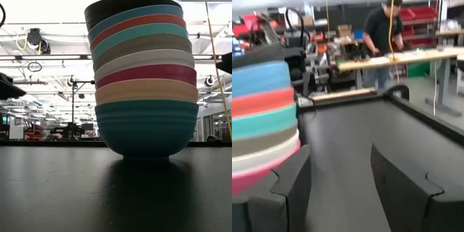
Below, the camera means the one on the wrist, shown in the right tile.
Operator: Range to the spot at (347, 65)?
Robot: About 94.4in.
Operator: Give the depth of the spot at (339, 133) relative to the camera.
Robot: About 21.5in.
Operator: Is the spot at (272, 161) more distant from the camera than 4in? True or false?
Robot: True.
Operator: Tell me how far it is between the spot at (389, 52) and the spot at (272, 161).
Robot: About 104.9in.
